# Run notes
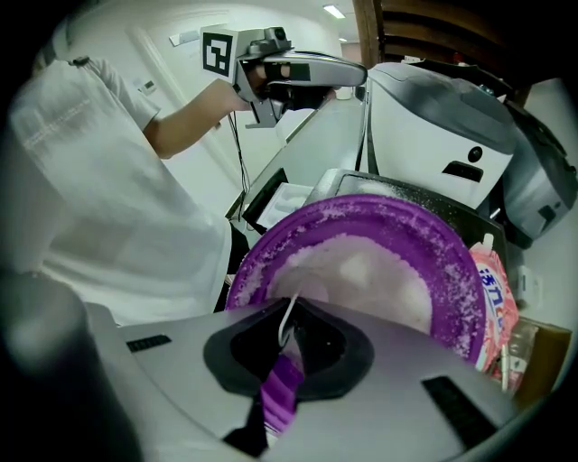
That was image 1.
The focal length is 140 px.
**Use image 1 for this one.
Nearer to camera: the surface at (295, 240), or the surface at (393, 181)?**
The surface at (295, 240)

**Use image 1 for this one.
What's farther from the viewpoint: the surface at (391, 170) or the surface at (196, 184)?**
The surface at (196, 184)

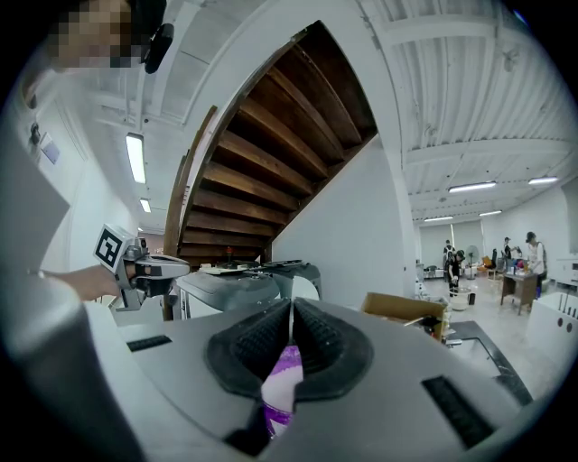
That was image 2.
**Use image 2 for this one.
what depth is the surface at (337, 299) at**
134.8 centimetres

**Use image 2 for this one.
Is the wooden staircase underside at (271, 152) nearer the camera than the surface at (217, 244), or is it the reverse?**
The wooden staircase underside at (271, 152)

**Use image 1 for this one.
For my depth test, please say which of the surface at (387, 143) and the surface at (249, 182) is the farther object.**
The surface at (249, 182)

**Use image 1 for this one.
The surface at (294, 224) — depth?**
10.1 centimetres

